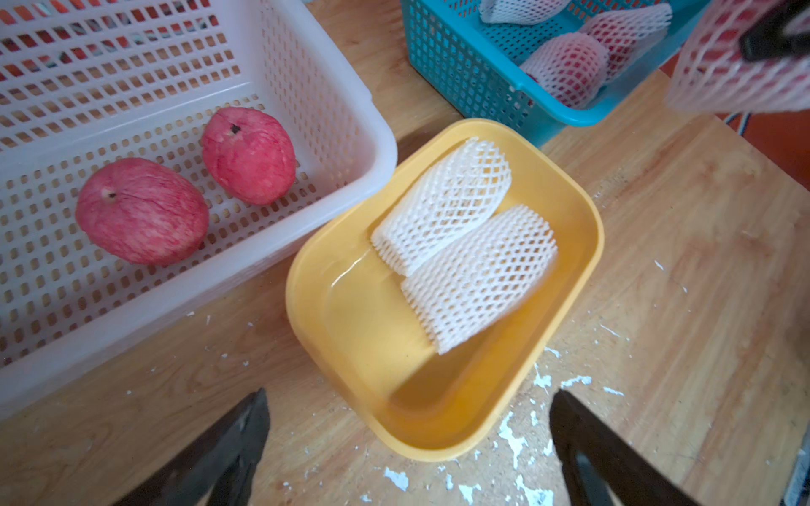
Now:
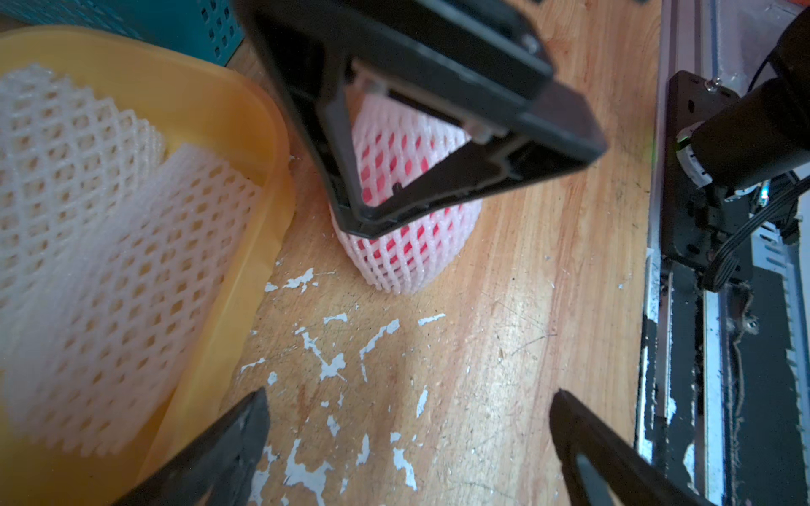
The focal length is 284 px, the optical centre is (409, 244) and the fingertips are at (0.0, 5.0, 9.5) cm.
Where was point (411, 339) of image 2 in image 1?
[596, 396]
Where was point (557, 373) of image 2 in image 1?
[697, 491]
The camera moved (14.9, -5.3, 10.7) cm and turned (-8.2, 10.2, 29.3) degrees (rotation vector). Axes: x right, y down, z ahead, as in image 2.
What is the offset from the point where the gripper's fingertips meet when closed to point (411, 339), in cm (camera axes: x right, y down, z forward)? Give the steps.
In image 1: (596, 396)
Lens distortion: small
With the camera's turn undone = (596, 396) rotated by (8.2, -10.2, -29.3) degrees = (559, 254)
Shift in x = 559 - 411 = 148 px
Pixels from centre = 559 - 409 = 150 px
Depth = (focal length * move right - pixels from centre * move ahead) / shift = (284 * 14.9 - 150 * 10.7) / 148 = (4231.6 - 1605) / 148 = 2626.6 / 148 = 17.7 cm
Right of the camera ≈ 0.2 cm
Down from the camera ≈ 5.6 cm
From the fingertips = (right, down, depth) - fingertips = (0.2, 5.6, 17.7) - (0.0, 5.0, 9.5) = (0.2, 0.6, 8.2) cm
Between the fingers? no
